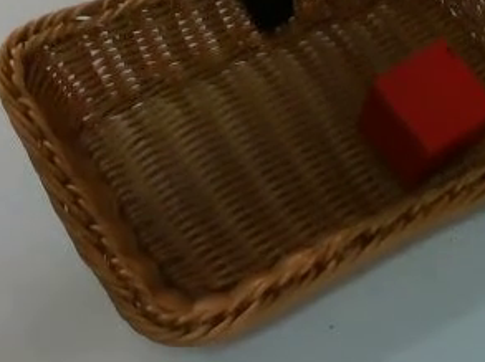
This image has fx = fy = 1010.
If the basket at (214,181) were picked up and set down at the red block at (427,109), it would have traveled across the image to the right.
Sliding the basket at (214,181) over to the red block at (427,109) would move it in the image in this vertical direction: up.
